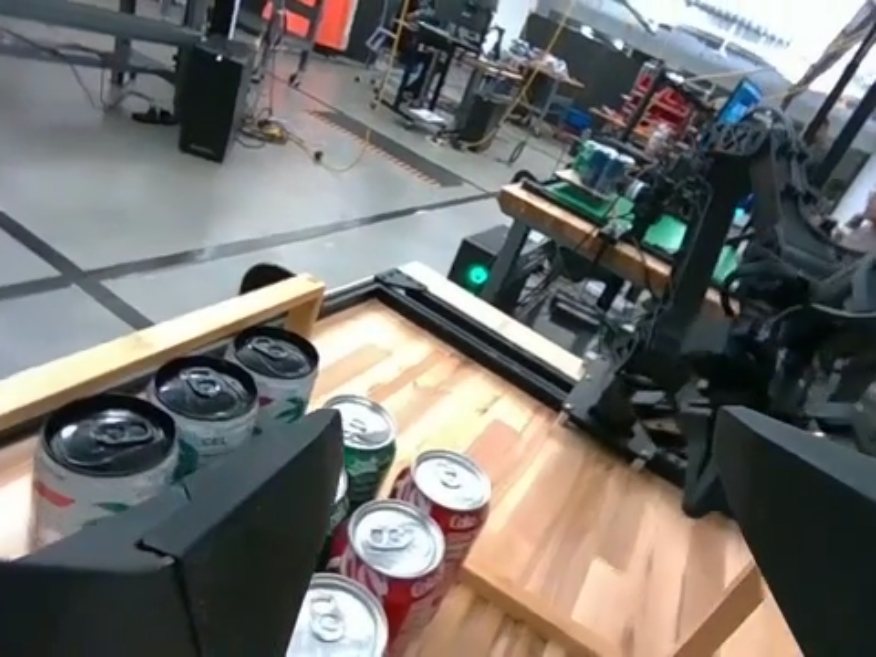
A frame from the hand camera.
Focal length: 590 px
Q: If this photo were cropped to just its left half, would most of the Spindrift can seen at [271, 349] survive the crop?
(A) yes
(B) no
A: (A)
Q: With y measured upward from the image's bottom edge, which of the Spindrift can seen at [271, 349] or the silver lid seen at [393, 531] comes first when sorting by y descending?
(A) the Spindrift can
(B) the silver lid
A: (A)
